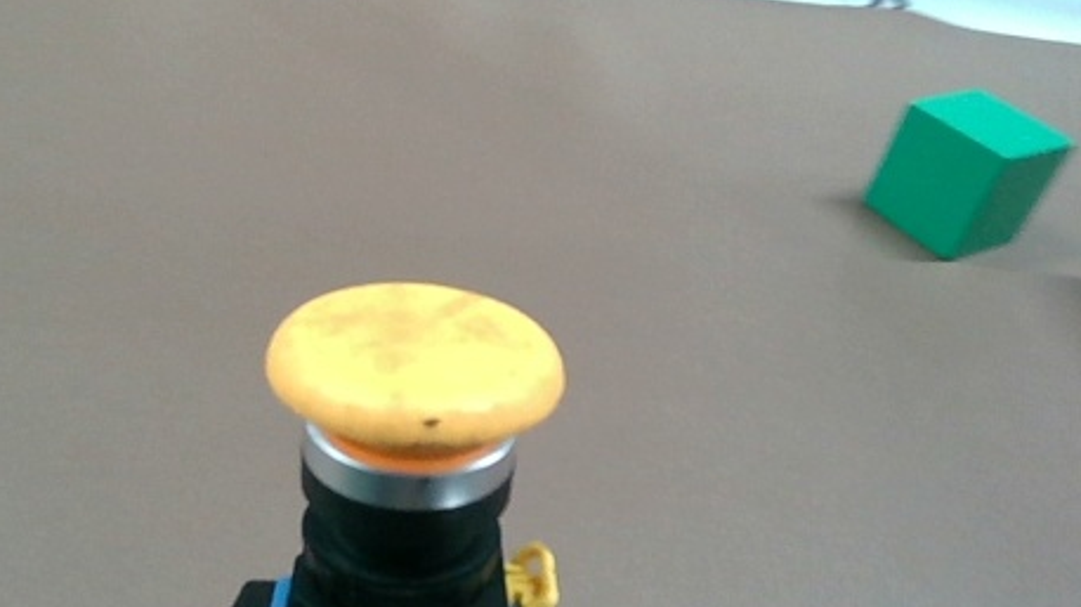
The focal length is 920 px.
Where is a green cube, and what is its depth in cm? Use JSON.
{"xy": [966, 173], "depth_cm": 36.2}
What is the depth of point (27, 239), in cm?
31.3
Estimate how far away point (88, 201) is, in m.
0.33
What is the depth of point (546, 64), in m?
0.48
